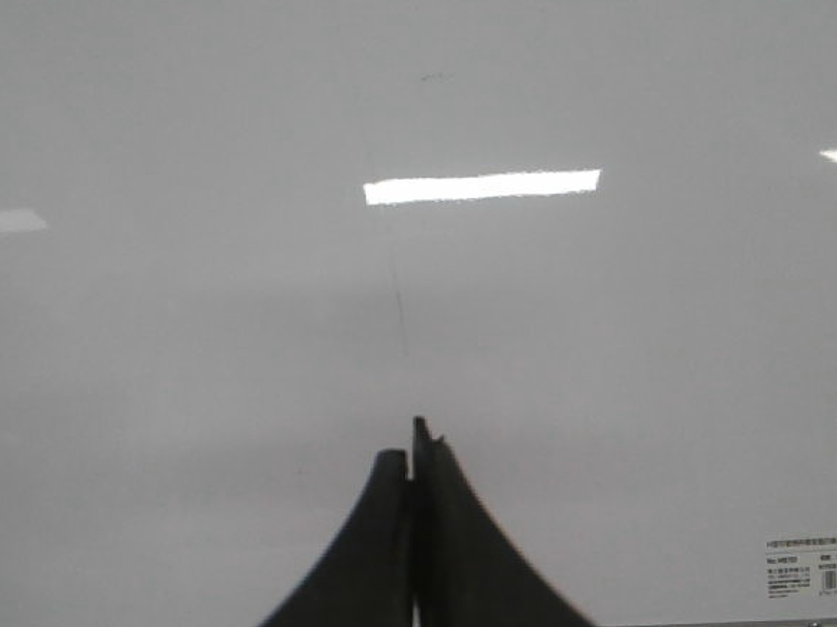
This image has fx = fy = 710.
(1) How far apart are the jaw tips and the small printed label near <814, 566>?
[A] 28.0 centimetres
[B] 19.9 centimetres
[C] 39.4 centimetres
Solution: A
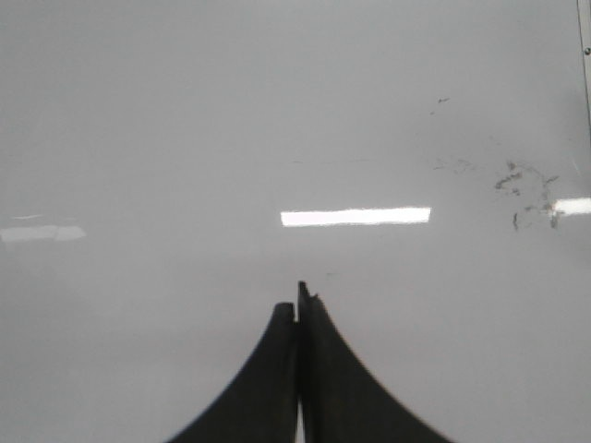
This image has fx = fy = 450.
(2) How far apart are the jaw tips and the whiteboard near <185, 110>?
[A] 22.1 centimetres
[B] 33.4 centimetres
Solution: B
